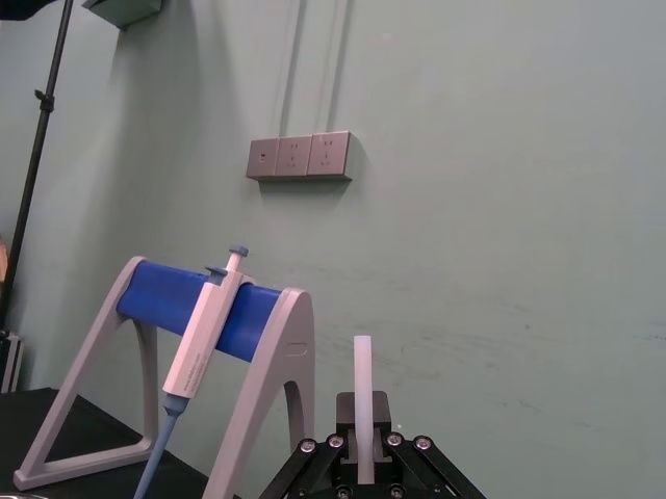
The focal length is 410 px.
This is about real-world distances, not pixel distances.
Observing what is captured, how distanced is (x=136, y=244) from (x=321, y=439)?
79.9 centimetres

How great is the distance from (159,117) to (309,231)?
27.76 inches

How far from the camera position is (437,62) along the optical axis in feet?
2.435

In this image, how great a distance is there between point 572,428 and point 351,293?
405 millimetres

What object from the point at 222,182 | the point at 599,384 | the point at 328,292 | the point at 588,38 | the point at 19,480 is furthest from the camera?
the point at 222,182

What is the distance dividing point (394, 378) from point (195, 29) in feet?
3.682

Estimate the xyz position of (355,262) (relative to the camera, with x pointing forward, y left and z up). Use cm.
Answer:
(78.1, -3.5, -1.2)

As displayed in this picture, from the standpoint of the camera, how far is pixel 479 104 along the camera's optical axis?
690 mm

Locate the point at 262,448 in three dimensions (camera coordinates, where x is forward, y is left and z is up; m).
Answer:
(0.825, 0.150, -0.390)

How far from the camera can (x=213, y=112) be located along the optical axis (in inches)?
42.63

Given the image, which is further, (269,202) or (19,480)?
(269,202)

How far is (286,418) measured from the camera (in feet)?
2.630

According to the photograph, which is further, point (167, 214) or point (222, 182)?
point (167, 214)

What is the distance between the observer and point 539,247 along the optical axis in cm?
61.1

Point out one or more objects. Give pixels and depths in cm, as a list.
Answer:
- wall sockets [300, 156]: 85.0 cm

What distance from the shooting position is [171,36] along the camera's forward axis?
4.108ft

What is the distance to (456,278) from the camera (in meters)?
0.672

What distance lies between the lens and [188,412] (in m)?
0.958
